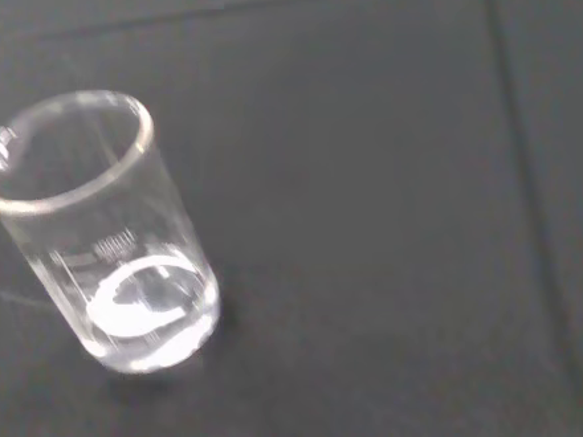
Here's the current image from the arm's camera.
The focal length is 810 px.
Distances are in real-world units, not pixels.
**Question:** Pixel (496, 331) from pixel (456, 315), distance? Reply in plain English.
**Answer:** The 3D distance between pixel (496, 331) and pixel (456, 315) comes to 18 mm.

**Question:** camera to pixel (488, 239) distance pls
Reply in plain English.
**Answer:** Pixel (488, 239) has a depth from the camera of 354 mm.

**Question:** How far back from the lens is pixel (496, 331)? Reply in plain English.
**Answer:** The image puts pixel (496, 331) at a depth of 317 mm.

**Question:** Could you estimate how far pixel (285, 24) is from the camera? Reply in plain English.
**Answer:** The distance from the camera to pixel (285, 24) is 526 mm.

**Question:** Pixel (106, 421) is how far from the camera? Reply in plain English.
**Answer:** The camera's distance to pixel (106, 421) comes out to 328 mm.

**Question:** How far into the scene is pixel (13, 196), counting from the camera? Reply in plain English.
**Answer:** Looking through the camera, pixel (13, 196) is about 323 mm away.

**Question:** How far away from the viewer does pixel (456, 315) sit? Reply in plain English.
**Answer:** In camera coordinates, pixel (456, 315) has a depth of 327 mm.

